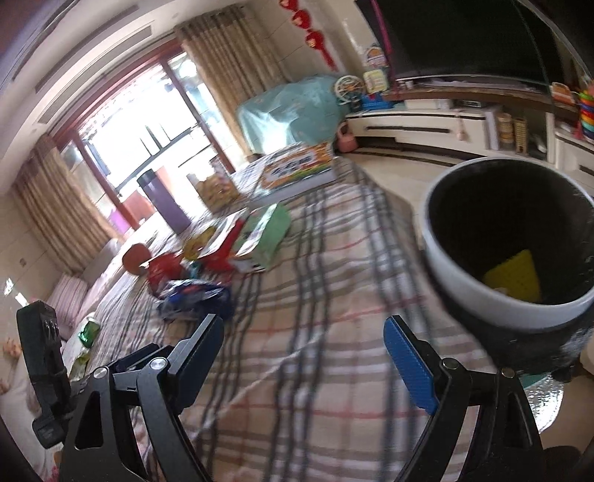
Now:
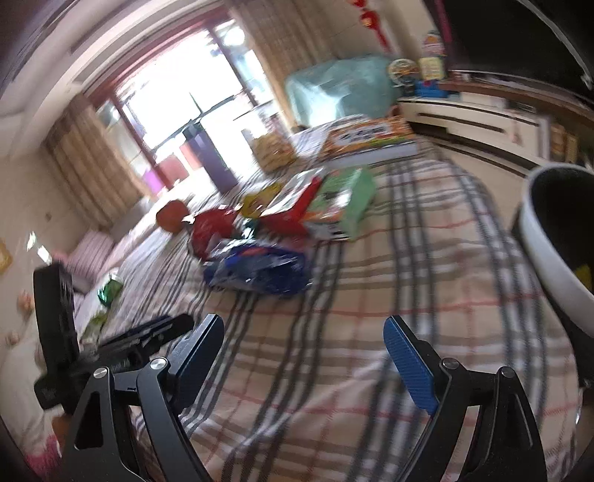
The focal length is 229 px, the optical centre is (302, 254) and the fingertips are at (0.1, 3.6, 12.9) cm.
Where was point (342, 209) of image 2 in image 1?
[255, 246]
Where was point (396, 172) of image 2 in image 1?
[313, 201]
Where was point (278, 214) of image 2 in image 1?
[209, 255]
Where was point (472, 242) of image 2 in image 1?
[361, 259]
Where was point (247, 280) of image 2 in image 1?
[187, 312]
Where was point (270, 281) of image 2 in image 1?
[204, 311]
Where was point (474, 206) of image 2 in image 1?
[368, 225]
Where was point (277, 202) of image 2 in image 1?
[210, 244]
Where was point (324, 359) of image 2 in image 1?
[243, 368]
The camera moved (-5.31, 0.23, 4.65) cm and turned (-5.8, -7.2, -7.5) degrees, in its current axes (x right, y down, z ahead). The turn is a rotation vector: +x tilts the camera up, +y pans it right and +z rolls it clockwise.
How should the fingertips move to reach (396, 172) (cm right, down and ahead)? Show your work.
Same point in image 1: (313, 201)
Lens distortion: too large to triangulate
Depth ≈ 25.3 cm
Right of the camera ≈ 11.7 cm
Down from the camera ≈ -10.2 cm
Offset = (right, down, depth) - fingertips = (11.7, -10.2, 25.3) - (0.1, 3.6, 12.9) = (11.6, -13.8, 12.4) cm
Between the fingers? no
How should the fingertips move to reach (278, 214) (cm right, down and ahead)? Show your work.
Same point in image 1: (209, 255)
Lens distortion: too large to triangulate
Depth ≈ 22.8 cm
Right of the camera = (x - centre x) · depth / focal length = (278 - 302) · 22.8 / 229 = -2.4 cm
Down from the camera = (y - centre y) · depth / focal length = (214 - 254) · 22.8 / 229 = -4.0 cm
Offset = (right, down, depth) - fingertips = (-2.4, -4.0, 22.8) - (0.1, 3.6, 12.9) = (-2.5, -7.6, 9.9) cm
Between the fingers? no
